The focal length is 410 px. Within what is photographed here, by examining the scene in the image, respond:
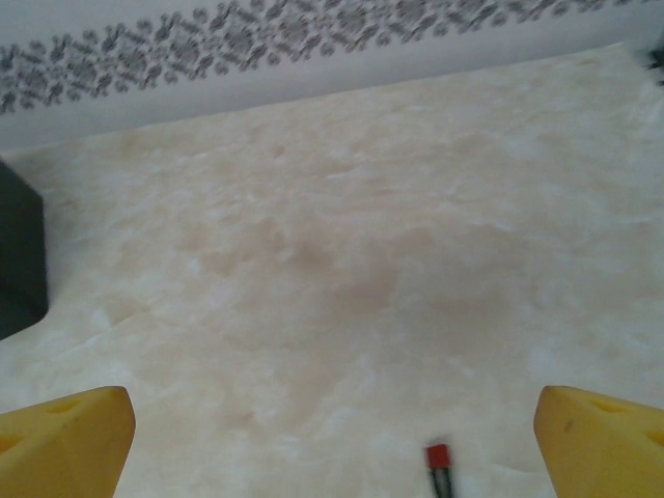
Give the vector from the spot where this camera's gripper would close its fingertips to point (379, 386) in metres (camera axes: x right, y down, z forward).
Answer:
(0.030, 0.051, 0.173)

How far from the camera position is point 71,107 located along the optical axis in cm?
47.7

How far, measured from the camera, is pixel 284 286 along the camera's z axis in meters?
0.32

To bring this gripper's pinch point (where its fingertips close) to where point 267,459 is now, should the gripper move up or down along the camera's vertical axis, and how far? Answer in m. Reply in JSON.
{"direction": "down", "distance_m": 0.092}

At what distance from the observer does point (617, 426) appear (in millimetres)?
70

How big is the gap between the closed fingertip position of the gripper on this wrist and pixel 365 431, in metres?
0.18

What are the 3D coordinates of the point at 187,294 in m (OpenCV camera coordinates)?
(-0.119, 0.033, 0.333)

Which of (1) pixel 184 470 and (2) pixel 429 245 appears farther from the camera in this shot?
(2) pixel 429 245

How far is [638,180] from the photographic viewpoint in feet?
1.07

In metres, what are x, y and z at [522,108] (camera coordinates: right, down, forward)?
(0.186, -0.142, 0.396)

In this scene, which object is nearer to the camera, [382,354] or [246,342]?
[382,354]

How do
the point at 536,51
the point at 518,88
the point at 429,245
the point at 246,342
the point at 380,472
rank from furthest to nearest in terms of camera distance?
1. the point at 536,51
2. the point at 518,88
3. the point at 429,245
4. the point at 246,342
5. the point at 380,472

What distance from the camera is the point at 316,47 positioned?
1.414ft

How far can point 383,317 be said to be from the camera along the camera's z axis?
29.3 centimetres

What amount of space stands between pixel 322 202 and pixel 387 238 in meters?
0.07

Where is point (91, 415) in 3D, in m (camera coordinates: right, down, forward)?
(-0.047, 0.032, 0.079)

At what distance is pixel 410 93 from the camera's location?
0.43 metres

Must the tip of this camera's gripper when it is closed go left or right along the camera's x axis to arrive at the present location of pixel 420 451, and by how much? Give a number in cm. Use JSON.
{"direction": "right", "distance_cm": 5.2}

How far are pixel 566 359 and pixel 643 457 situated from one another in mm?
220

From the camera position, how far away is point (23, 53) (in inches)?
16.79

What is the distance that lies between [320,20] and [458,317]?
1.061 feet

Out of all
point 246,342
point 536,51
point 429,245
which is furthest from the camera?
point 536,51

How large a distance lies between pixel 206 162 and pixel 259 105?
0.10 m

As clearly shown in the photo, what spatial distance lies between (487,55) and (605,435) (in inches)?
18.14

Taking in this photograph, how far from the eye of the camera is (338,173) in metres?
0.38

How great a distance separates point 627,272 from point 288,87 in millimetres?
372

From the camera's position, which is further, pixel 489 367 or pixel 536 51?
pixel 536 51
